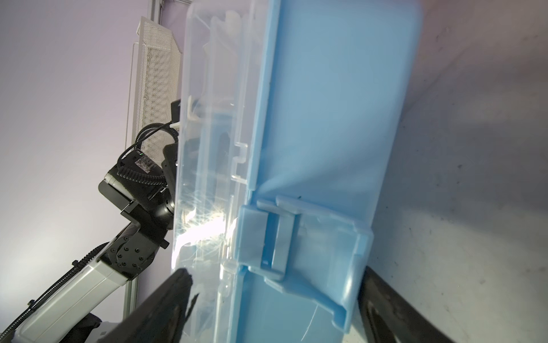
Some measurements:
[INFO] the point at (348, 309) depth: 3 inches.
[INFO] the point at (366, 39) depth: 3 inches.
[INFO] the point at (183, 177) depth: 5 inches.
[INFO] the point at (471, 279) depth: 4 inches.
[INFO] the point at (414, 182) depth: 6 inches.
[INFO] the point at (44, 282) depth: 24 inches.
